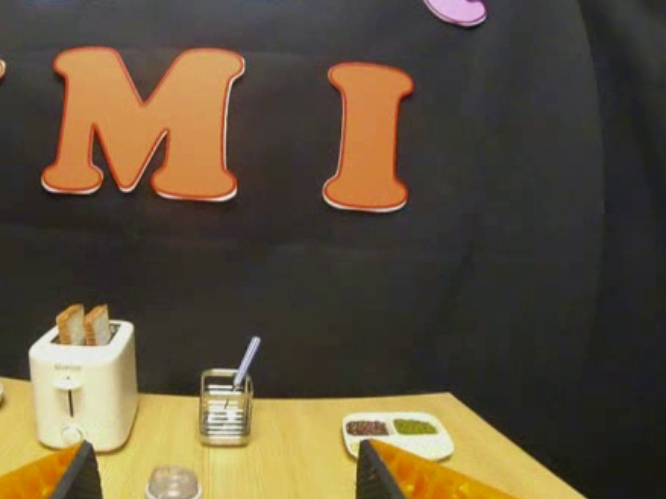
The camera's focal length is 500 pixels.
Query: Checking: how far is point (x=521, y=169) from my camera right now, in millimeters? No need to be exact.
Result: 927
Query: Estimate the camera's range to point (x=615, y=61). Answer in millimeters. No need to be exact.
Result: 923
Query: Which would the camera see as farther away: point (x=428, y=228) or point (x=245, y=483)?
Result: point (x=428, y=228)
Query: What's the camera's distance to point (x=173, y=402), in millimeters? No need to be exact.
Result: 729
